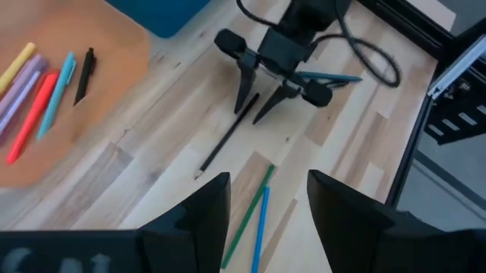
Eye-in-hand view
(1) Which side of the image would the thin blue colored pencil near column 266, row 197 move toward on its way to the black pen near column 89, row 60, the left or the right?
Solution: left
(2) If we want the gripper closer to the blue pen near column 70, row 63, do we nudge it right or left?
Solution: left
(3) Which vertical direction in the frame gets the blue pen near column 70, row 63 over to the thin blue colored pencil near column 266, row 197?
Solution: down
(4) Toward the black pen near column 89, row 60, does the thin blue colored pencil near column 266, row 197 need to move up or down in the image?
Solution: up
